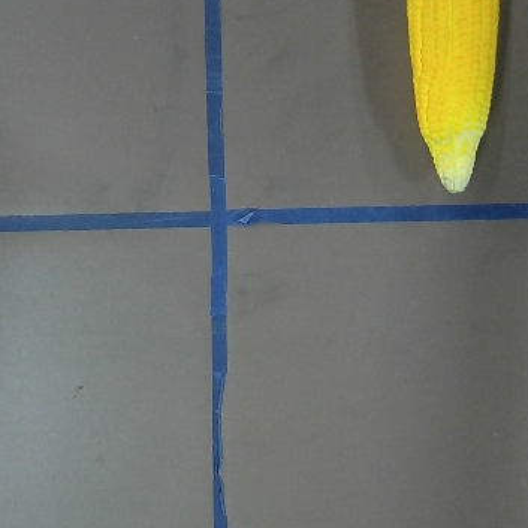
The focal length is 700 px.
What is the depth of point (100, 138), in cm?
42.8
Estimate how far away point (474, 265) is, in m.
0.449
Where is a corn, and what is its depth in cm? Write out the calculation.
Location: (452, 63)
Opposite edges: (412, 74), (495, 74)
Size in the image = 495 − 412 = 83 px
Actual size ≈ 4.5 cm
Distance = focal length × actual size ÷ size in the image = 700 × 4.5 ÷ 83 = 38.0 cm
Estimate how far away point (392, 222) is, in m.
0.443
